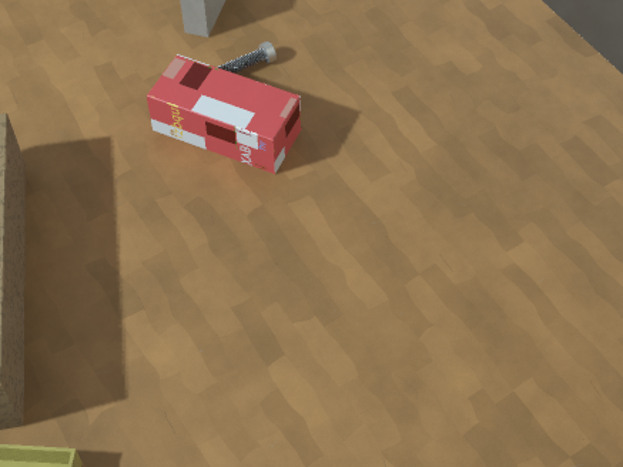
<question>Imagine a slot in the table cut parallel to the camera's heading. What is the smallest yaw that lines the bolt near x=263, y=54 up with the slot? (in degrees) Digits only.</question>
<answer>59</answer>
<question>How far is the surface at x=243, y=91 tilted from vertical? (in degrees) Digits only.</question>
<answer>90</answer>
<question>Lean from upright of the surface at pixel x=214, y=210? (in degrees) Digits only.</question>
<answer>90</answer>
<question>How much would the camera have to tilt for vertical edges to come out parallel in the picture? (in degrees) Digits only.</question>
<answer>56</answer>
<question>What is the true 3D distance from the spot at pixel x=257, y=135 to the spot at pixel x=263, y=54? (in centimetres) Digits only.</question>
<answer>12</answer>
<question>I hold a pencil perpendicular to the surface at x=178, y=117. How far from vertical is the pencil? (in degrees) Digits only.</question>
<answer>90</answer>
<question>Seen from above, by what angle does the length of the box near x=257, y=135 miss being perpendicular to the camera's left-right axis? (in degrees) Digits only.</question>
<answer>65</answer>
